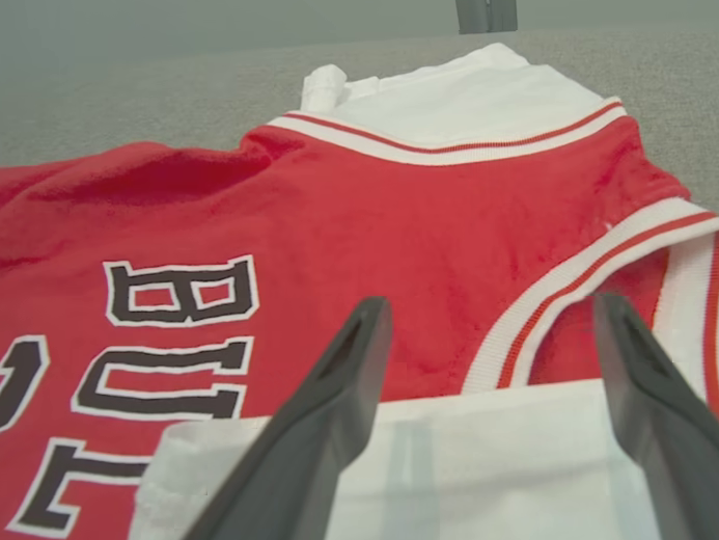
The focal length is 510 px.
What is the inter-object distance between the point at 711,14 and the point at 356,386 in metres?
0.68

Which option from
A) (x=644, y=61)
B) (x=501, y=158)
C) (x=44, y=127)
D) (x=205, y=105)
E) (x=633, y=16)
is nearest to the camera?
(x=501, y=158)

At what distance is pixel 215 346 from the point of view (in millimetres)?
175

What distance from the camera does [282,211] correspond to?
200 mm

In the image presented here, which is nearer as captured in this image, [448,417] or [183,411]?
[448,417]

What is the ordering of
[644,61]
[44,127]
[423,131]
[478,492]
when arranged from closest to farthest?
[478,492] → [423,131] → [644,61] → [44,127]

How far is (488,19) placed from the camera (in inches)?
24.59

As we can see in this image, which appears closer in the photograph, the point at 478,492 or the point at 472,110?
the point at 478,492

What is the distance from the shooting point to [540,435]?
11.6 centimetres

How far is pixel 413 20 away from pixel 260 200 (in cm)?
54.1

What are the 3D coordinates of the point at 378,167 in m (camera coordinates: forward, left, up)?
(0.207, -0.008, 0.041)

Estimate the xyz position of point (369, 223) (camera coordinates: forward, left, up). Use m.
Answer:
(0.186, -0.004, 0.016)

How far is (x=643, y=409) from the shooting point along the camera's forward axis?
0.240 feet

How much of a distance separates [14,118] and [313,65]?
8.15 inches

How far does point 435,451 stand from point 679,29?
0.31 metres

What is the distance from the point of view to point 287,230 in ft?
0.63

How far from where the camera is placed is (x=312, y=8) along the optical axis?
0.68 metres

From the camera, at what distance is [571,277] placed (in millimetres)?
144

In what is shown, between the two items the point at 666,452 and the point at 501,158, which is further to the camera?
the point at 501,158

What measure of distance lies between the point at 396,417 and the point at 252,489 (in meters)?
0.07

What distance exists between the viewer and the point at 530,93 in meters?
0.23

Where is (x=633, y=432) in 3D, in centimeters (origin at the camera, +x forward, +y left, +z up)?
(7.7, -4.4, -2.7)

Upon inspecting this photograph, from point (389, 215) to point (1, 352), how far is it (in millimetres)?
146
